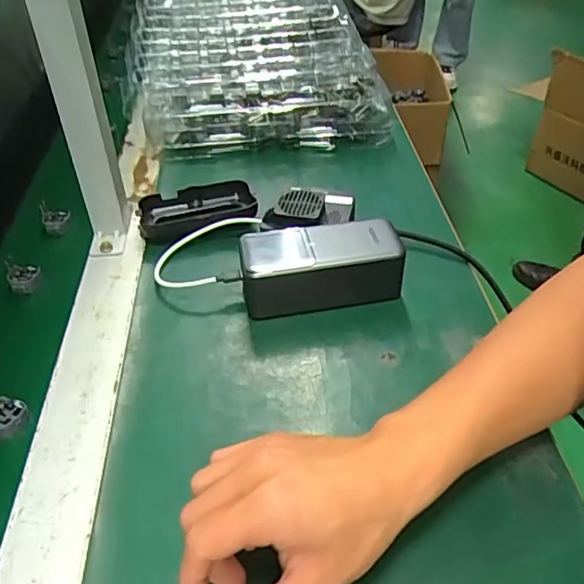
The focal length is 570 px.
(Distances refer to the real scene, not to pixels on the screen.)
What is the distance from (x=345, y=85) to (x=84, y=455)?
1.552 feet

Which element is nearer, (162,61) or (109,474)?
(109,474)

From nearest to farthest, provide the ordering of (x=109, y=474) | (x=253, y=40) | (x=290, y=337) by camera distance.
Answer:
(x=109, y=474)
(x=290, y=337)
(x=253, y=40)

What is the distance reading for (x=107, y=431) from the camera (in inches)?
15.47

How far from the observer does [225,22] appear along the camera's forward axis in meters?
0.750

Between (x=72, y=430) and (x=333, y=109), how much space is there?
0.430 meters

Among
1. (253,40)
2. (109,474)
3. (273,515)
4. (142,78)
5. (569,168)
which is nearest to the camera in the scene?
(273,515)

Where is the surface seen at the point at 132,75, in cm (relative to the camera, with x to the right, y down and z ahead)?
(-17.1, -23.4, 61.2)

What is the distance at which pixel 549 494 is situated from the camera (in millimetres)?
355

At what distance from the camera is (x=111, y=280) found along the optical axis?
19.60 inches

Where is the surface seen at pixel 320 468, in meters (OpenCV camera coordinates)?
(0.014, 0.089, 0.293)

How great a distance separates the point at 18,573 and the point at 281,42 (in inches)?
23.33

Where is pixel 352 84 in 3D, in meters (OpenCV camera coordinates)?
(0.070, -0.238, 0.643)

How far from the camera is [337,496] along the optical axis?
28.3cm

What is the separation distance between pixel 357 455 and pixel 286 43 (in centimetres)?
52.9

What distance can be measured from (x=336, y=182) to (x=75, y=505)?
444 mm

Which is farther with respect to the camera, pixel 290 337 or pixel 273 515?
pixel 290 337

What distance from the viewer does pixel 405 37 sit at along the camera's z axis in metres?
2.494

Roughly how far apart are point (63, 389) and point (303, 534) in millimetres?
224

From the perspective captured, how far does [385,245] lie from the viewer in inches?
17.78

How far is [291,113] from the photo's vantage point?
2.084 feet

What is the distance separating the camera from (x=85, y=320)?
1.518 ft
